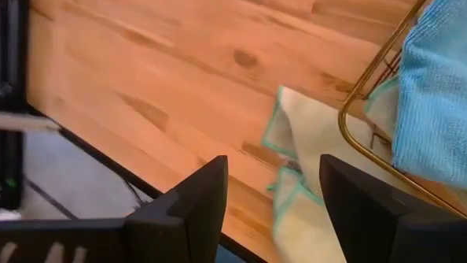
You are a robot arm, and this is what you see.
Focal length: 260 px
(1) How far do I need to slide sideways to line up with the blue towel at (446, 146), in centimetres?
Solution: 10.2 centimetres right, roughly.
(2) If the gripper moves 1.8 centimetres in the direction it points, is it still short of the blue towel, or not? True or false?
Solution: True.
